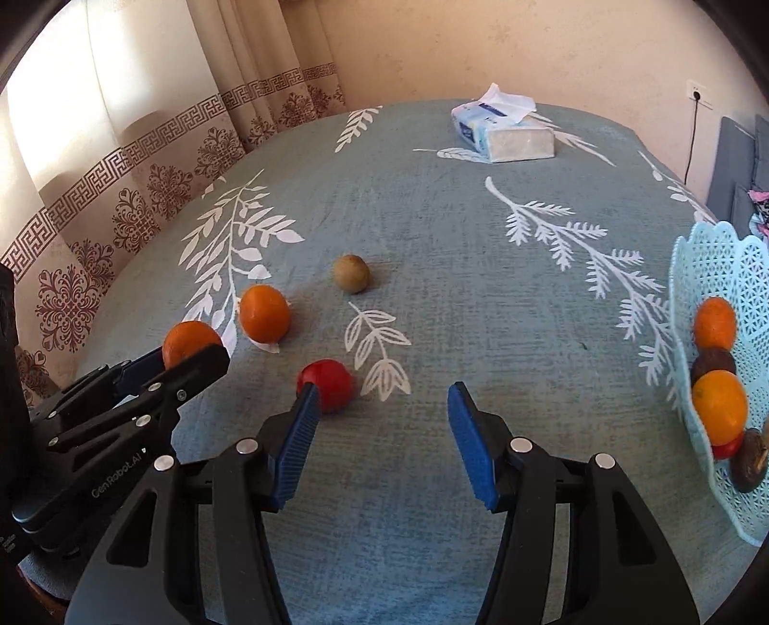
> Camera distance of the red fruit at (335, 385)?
143 mm
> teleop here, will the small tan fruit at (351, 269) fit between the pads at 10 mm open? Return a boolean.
false
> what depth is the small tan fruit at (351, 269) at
192 mm
